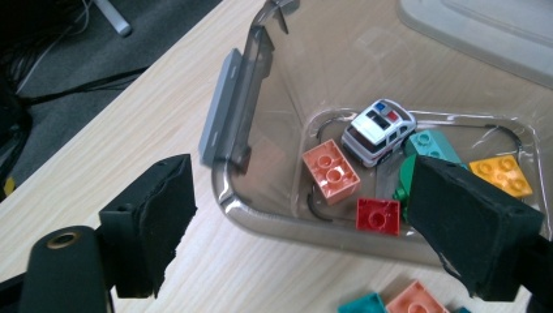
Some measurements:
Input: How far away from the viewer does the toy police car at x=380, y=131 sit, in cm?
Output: The depth is 22.6 cm.
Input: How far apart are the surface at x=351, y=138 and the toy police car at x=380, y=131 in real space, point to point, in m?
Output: roughly 0.026 m
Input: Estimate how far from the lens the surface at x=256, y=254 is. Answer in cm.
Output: The depth is 25.6 cm.
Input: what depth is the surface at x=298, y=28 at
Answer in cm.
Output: Approximately 20.5 cm.
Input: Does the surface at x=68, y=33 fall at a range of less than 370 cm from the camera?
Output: yep
